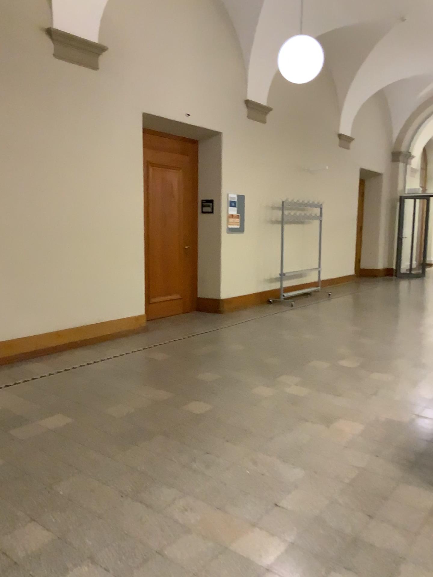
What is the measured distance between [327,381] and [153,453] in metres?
1.83

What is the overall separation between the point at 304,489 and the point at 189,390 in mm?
1576

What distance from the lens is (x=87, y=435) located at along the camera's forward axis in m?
3.01

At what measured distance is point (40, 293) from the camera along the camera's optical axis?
489 centimetres

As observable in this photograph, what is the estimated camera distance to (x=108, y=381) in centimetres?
403

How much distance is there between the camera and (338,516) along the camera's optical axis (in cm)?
220

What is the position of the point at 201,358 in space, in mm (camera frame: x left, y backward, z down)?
(147, -4734, 754)

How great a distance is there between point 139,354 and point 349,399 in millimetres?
2177

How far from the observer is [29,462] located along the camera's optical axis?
105 inches

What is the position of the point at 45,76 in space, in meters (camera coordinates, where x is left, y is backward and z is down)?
(1.70, -4.76, -2.05)

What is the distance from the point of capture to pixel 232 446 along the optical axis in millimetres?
2885

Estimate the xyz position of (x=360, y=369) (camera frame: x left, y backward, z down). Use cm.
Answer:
(-132, -435, 80)

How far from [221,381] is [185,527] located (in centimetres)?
197

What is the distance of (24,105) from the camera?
15.2 feet

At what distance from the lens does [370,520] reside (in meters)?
2.17

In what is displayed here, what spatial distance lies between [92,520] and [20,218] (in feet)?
11.0

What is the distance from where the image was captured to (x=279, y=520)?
217 cm

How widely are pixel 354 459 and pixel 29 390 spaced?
8.28 feet
